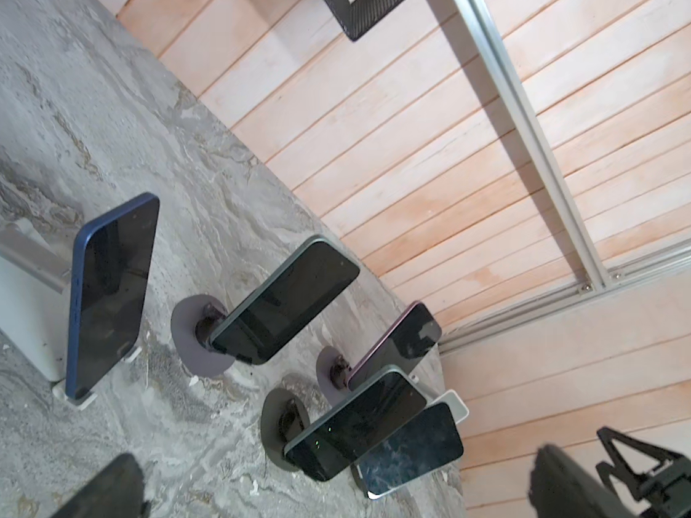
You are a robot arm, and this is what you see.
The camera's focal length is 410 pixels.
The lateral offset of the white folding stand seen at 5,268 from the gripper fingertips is 24 centimeters to the left.
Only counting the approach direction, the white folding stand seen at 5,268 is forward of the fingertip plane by 21 centimeters.
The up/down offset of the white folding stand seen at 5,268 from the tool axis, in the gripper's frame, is 7 centimeters down.
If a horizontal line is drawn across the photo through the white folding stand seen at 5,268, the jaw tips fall below it.
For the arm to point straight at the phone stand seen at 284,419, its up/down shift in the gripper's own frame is 30 centimeters down.
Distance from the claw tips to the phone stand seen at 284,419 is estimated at 41 centimeters.
